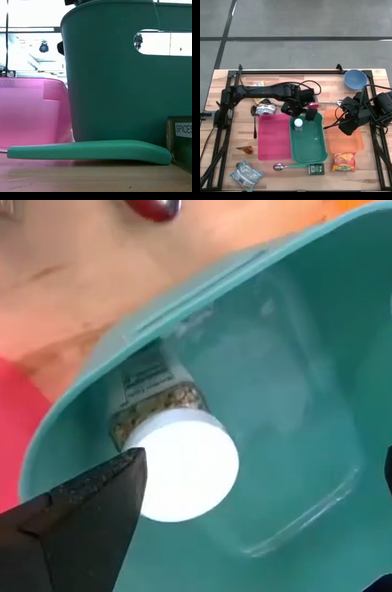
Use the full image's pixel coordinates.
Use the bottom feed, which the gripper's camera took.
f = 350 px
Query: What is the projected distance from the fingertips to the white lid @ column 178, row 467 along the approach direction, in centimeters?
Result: About 1.7 centimeters, forward only.
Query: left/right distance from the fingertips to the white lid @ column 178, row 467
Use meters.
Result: Around 0.031 meters to the left.
